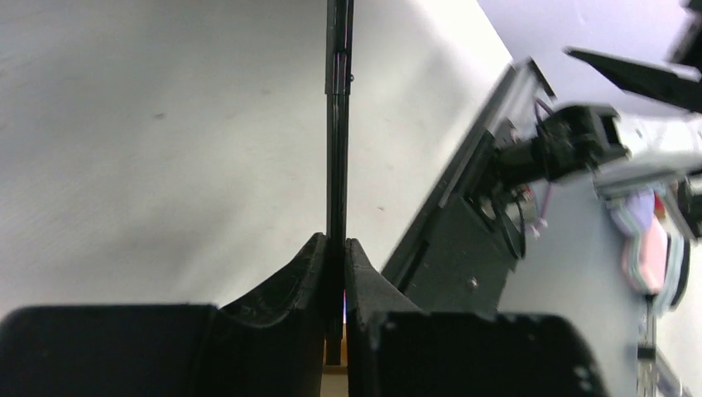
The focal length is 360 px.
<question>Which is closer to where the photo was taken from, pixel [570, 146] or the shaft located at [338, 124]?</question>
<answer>shaft located at [338, 124]</answer>
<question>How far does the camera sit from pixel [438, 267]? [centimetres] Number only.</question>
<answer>39.1</answer>
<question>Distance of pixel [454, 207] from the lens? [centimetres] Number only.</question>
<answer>43.5</answer>
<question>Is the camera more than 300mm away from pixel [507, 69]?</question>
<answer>yes</answer>
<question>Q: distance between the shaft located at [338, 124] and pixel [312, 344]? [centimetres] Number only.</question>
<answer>6.6</answer>
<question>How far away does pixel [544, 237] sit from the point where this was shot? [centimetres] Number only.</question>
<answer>54.4</answer>
